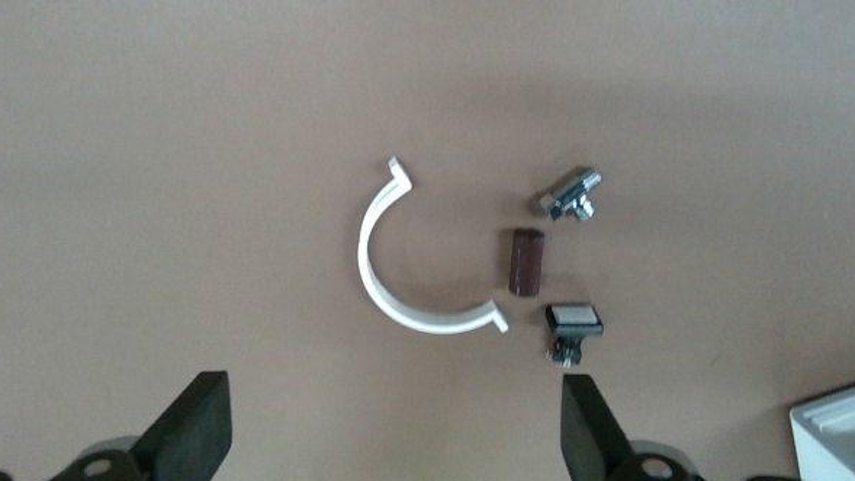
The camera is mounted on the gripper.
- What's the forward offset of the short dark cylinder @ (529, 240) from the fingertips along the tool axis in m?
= 0.356
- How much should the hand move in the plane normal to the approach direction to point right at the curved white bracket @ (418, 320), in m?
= left: 0.002, then down: 0.094
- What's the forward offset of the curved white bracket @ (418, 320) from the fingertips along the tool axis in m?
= 0.371
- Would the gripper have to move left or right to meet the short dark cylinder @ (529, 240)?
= right
